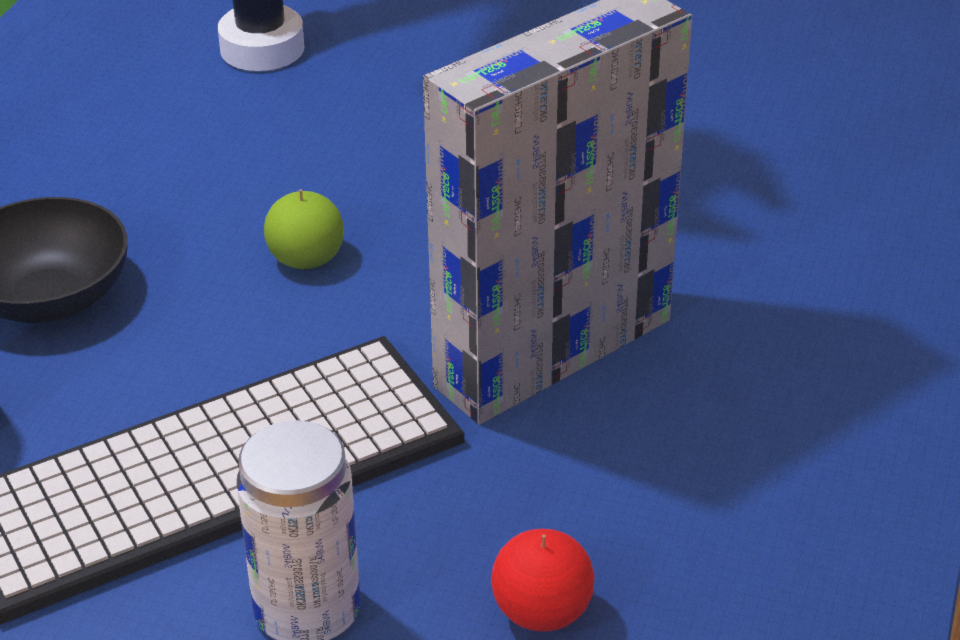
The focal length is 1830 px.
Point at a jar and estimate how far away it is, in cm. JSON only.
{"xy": [299, 531], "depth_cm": 114.6}
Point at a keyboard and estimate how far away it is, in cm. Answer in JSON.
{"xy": [192, 471], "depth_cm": 132.6}
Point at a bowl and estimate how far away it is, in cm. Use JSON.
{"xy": [57, 257], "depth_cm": 154.2}
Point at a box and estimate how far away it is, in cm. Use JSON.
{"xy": [553, 198], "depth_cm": 130.6}
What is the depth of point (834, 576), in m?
1.264
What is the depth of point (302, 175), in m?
1.643
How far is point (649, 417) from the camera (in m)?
1.391
